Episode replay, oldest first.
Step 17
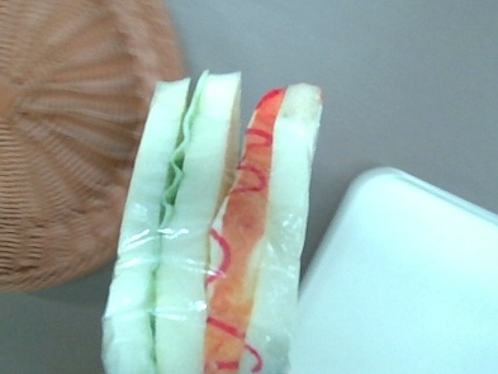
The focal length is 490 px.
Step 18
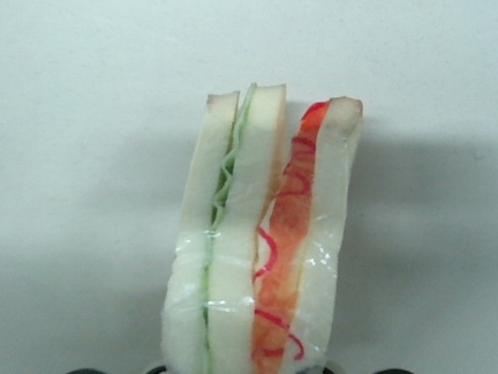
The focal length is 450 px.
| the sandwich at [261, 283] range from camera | 11 cm. |
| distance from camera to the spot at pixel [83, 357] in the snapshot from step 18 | 23 cm. |
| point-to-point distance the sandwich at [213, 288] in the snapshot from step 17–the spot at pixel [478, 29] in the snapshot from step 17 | 38 cm. |
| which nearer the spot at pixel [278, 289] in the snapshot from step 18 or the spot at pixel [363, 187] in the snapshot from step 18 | The spot at pixel [278, 289] in the snapshot from step 18. |
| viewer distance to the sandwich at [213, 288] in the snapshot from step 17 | 11 cm. |
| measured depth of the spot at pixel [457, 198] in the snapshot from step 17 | 42 cm. |
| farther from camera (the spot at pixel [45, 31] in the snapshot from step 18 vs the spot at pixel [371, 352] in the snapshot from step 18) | The spot at pixel [371, 352] in the snapshot from step 18. |
